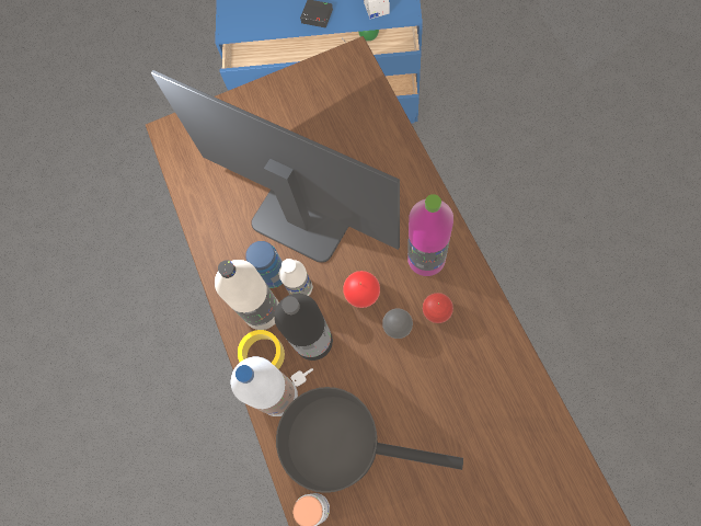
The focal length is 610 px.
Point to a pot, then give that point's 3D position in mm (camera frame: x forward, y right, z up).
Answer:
(336, 442), at (1297, -29, -382)

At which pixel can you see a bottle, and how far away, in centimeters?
(263, 386), 109.1 centimeters

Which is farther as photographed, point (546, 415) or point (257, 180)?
point (257, 180)

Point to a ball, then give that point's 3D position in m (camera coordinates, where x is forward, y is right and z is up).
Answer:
(398, 323), at (1.309, 0.103, -0.131)

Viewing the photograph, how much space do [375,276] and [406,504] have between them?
0.485 meters

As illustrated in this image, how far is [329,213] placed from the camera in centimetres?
134.4

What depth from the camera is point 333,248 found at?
1.439 metres

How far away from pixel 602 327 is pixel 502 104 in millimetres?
930

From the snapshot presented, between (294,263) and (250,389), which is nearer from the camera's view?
(250,389)

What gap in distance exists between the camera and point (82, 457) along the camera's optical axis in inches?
80.51

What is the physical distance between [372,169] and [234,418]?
1293 millimetres

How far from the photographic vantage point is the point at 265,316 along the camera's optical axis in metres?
1.318

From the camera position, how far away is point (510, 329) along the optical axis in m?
1.352

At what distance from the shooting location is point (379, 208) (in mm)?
1171

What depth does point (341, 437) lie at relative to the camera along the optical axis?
1.299 meters

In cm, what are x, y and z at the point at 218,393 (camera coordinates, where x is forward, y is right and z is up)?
(208.1, -45.2, -44.8)

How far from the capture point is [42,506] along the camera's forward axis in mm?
2002

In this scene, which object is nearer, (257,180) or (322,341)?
(322,341)

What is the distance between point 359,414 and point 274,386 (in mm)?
275

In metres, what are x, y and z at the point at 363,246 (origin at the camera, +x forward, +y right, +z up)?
(1.445, 0.030, 0.040)
